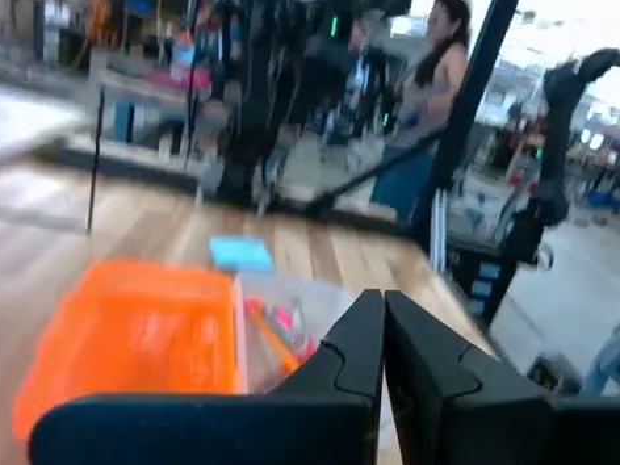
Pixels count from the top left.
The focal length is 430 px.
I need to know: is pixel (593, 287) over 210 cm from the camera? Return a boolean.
true
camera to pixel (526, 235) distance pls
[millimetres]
About 861 mm.
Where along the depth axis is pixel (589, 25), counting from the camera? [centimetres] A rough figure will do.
It's about 360 cm away.
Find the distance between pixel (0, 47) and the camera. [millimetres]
Around 4549 mm.
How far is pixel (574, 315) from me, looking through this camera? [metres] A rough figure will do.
It's roughly 2.80 m from the lens.
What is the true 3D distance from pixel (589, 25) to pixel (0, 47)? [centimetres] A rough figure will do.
I get 567 cm.
